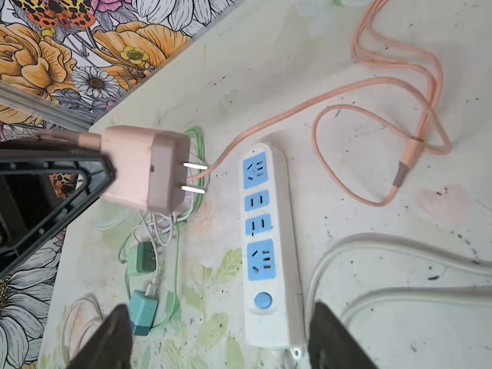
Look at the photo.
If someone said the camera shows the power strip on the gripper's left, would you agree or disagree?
Disagree.

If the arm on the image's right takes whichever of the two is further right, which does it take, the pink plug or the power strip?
The power strip.

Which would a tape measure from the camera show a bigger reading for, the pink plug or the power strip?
The power strip.

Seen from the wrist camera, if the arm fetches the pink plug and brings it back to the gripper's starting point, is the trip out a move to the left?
Yes.

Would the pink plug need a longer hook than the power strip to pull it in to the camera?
No.

